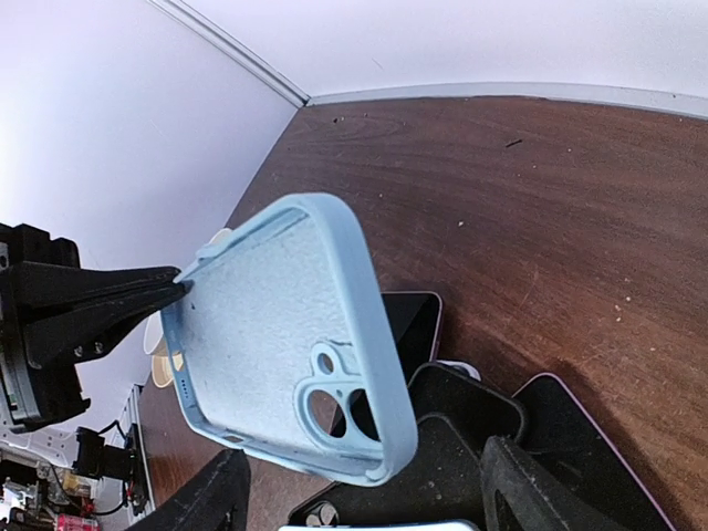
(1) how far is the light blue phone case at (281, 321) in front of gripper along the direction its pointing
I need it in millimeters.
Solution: about 29 mm
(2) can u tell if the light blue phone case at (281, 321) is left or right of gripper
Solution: left
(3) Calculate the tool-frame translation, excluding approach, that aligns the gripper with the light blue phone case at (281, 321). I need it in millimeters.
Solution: 24 mm to the left; 29 mm up
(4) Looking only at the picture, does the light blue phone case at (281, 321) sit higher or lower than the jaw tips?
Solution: higher
